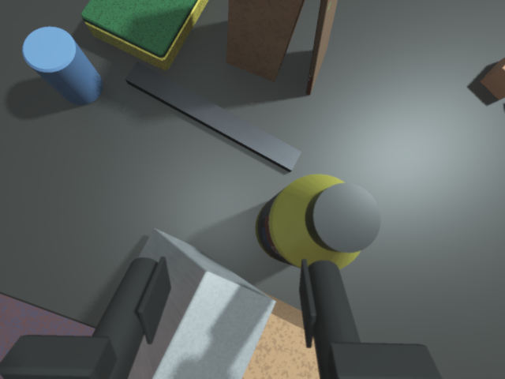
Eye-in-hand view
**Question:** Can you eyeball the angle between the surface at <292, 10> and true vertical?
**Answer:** 0 degrees

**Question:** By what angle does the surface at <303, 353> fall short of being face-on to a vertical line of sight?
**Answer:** 0 degrees

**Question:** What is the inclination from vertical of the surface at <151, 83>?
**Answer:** 90 degrees

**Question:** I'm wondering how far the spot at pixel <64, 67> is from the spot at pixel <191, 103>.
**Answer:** 8.7cm

